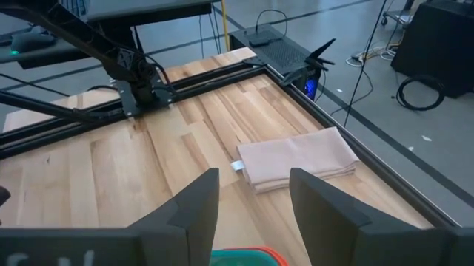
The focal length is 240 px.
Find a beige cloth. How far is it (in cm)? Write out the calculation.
Pixel: (316, 151)
Endpoints: (242, 170), (349, 148)
Apparent size = sqrt((349 - 242)^2 + (170 - 148)^2) = 109 px
True size: about 23.0 cm
Distance = focal length * true size / apparent size = 240 * 23.0 / 109 = 50.6 cm
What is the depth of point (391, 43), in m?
2.58
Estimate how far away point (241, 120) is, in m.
0.61
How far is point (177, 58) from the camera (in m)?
2.49
